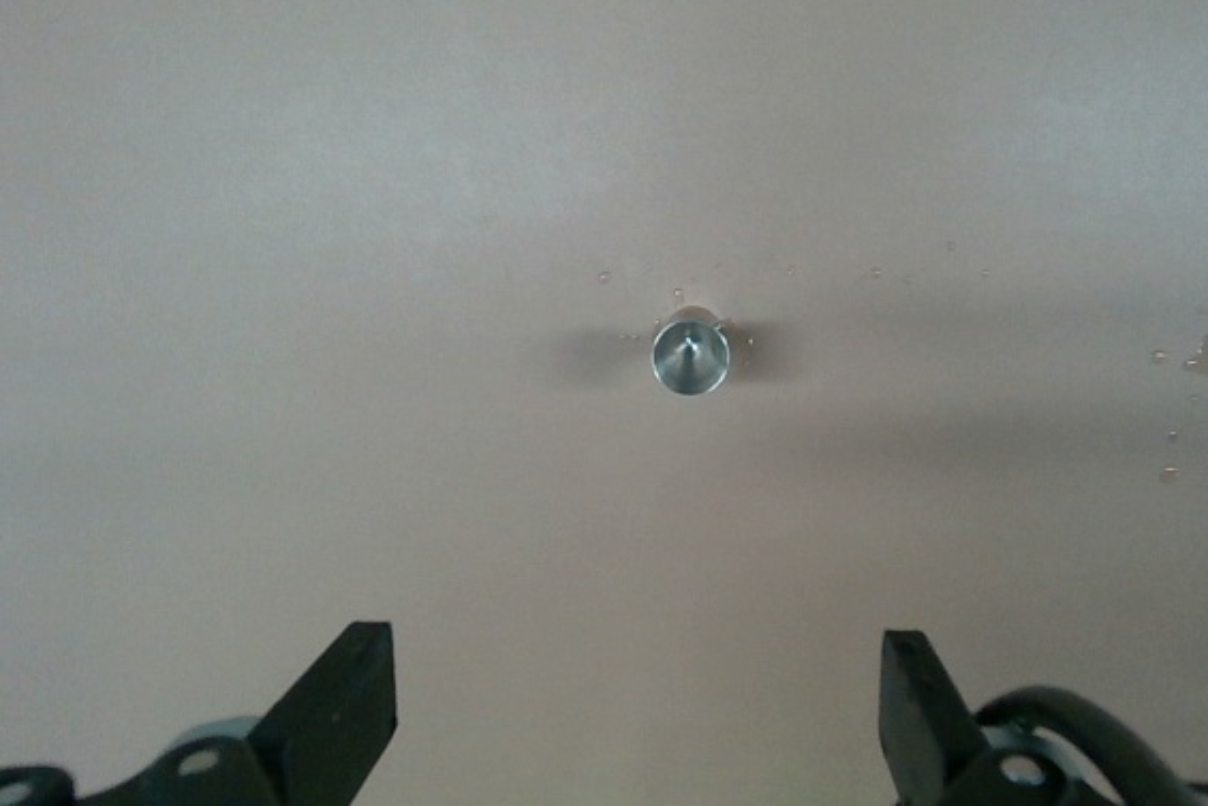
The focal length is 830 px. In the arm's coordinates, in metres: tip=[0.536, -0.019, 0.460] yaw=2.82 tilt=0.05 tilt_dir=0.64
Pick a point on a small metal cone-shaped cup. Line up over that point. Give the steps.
Small metal cone-shaped cup: pixel (691, 353)
Where the gripper would land: (693, 368)
Gap right in the image: about -0.001 m
Gap up in the image: about 0.010 m
Image right, in the arm's axes = (cos(yaw), sin(yaw)) = (cos(2.82), sin(2.82)) = (-0.949, 0.316)
Image up, in the arm's axes = (-sin(yaw), cos(yaw)) = (-0.316, -0.949)
Move = gap right * image right + gap up * image up = -0.001 * (-0.949, 0.316) + 0.010 * (-0.316, -0.949) = (-0.002, -0.010) m
Target = tip + move = (0.536, -0.019) + (-0.002, -0.010) = (0.534, -0.029) m
Distance to move = sqrt((-0.002)^2 + (-0.010)^2) = 0.010 m
Lined up before the move (within 0.02 m)? 0.010 < 0.02, so yes
